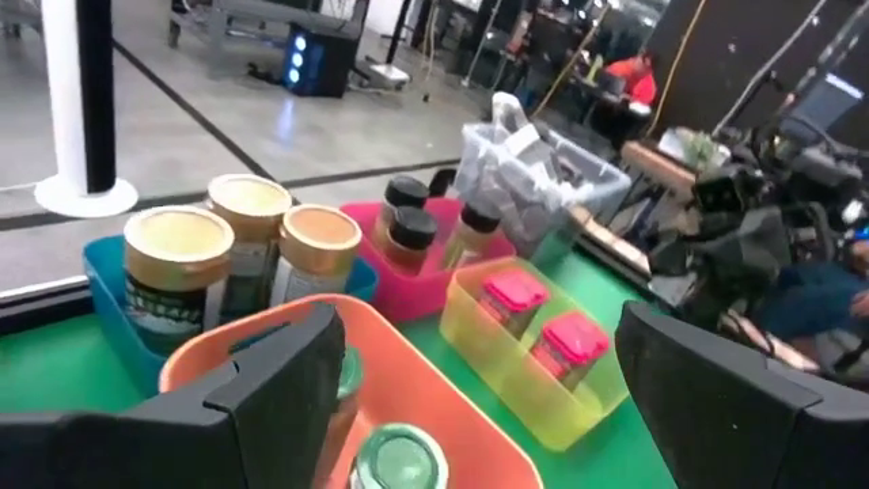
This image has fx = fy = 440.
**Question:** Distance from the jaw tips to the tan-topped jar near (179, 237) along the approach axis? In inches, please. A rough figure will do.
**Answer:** Looks like 6 inches.

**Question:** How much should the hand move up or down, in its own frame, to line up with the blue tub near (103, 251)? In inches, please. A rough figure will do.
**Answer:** It's 2 inches down in the gripper's frame.

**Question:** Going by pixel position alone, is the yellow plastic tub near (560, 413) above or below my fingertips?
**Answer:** In the photo, the yellow plastic tub near (560, 413) is below the fingertips.

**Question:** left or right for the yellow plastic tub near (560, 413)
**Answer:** I'd say right.

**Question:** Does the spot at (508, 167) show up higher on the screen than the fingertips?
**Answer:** Yes.

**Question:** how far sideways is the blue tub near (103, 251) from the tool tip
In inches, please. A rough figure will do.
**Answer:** Probably 10 inches to the left.

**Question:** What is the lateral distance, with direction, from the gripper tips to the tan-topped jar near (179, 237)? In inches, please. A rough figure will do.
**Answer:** Best guess: 7 inches to the left.

